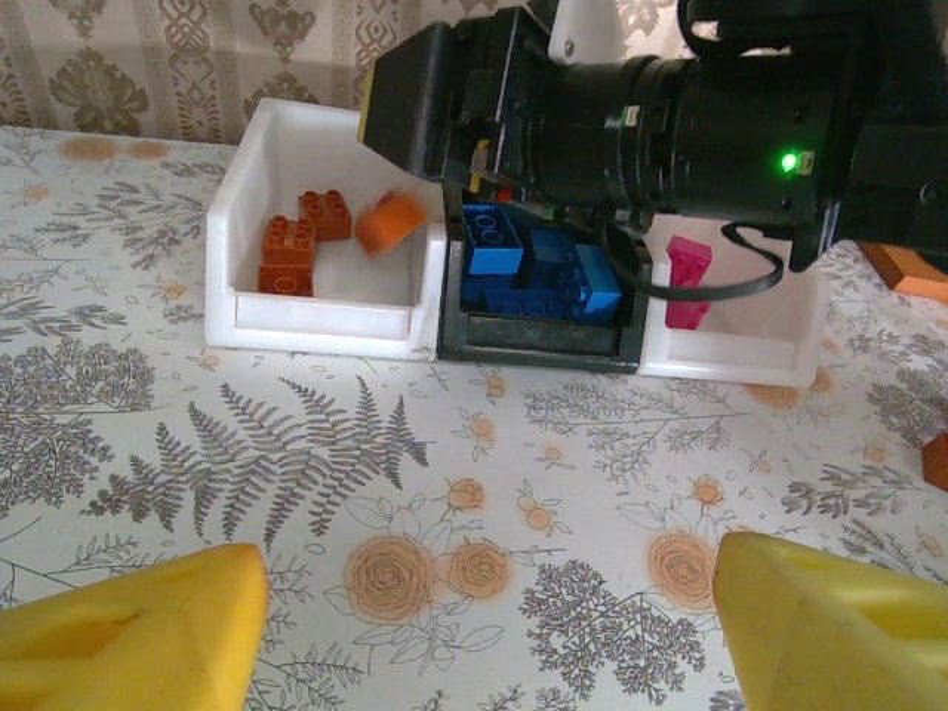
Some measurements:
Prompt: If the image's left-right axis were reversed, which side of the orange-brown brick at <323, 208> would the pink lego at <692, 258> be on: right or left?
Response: left

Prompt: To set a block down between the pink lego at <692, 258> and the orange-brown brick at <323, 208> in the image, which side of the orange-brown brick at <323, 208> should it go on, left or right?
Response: right

